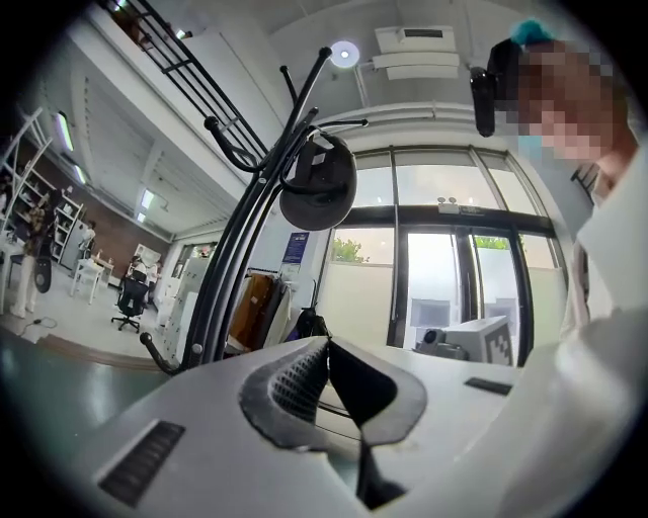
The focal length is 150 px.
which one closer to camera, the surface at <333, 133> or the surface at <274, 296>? The surface at <274, 296> is nearer the lens.
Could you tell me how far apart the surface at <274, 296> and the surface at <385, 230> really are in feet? About 5.2 feet, straight-line.
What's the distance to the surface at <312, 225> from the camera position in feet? Estimated at 0.7 feet.
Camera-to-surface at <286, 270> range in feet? Maybe 6.0 feet.
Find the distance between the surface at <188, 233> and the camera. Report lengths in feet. It's roughly 12.0 feet from the lens.
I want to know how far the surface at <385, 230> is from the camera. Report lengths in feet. 6.4 feet, roughly.
